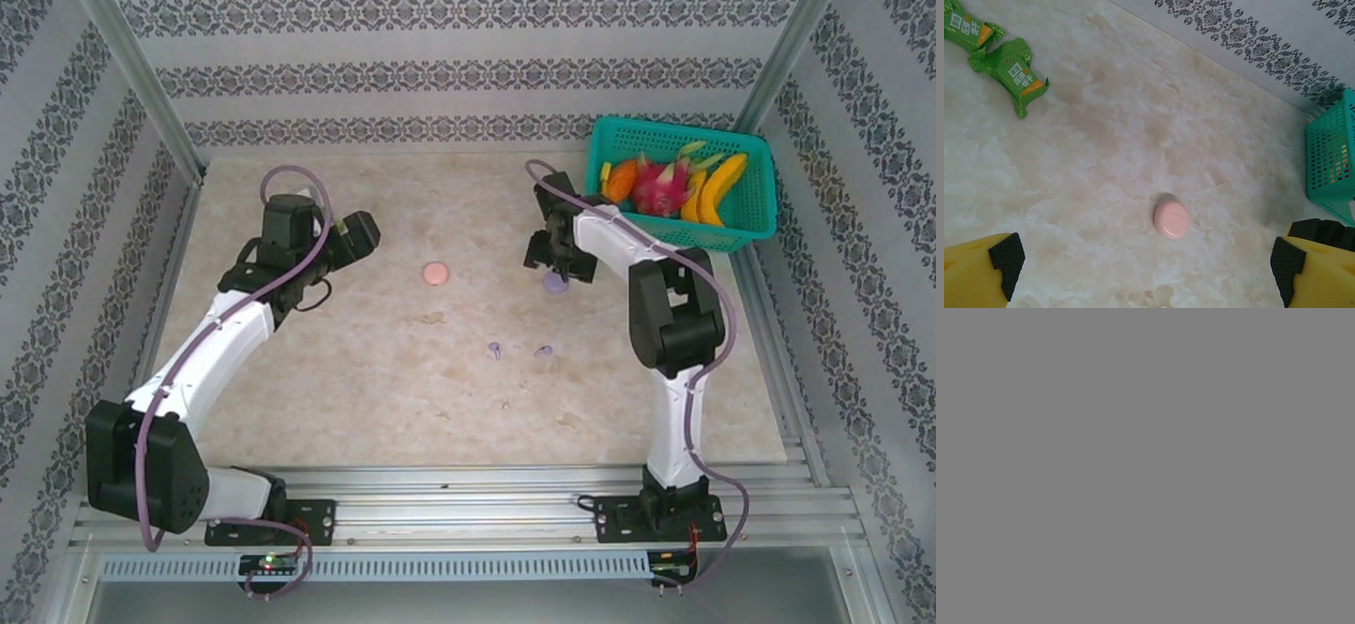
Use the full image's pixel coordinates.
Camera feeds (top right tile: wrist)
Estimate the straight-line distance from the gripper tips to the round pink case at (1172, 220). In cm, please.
23.0 cm
